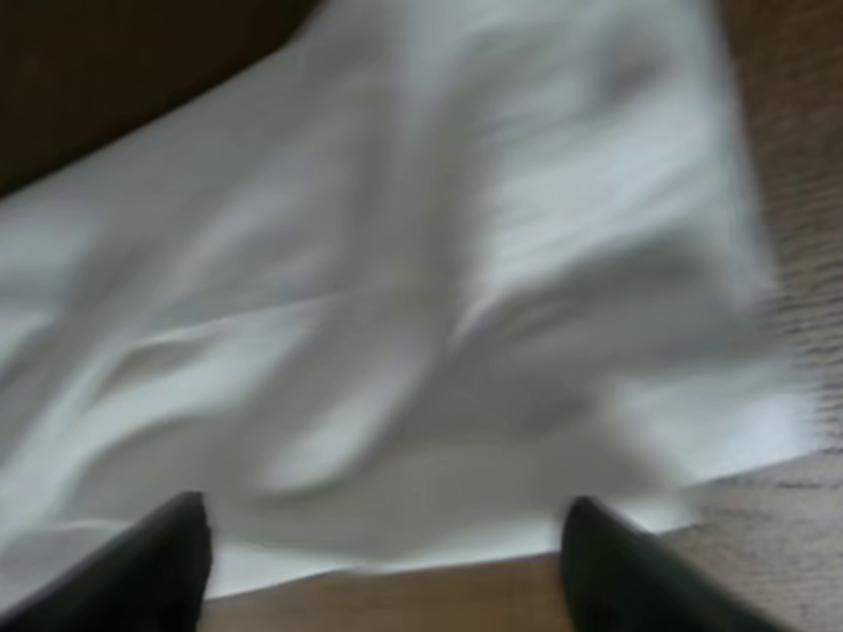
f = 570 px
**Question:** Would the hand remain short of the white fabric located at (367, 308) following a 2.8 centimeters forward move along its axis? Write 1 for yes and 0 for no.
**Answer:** 1

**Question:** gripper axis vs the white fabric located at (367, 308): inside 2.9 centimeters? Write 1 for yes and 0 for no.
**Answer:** 1

